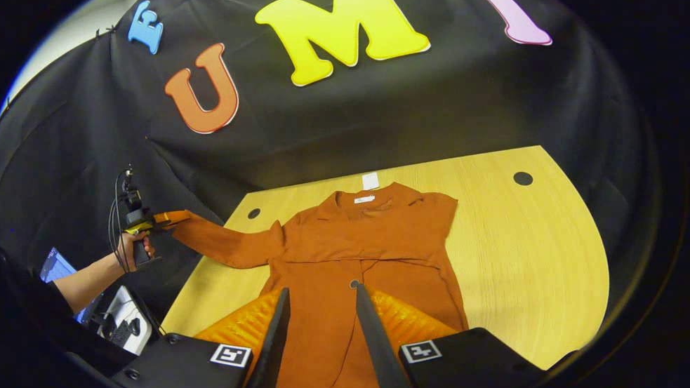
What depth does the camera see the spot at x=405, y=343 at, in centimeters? About 7.8 cm.
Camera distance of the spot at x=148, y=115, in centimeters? Depth: 57.5 cm.
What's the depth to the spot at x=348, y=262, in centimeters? I'd say 47.4 cm.
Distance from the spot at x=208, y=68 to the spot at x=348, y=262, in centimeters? Around 73.2 cm.
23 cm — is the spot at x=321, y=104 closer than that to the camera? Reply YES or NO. NO
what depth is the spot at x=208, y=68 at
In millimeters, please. The depth is 486 mm.
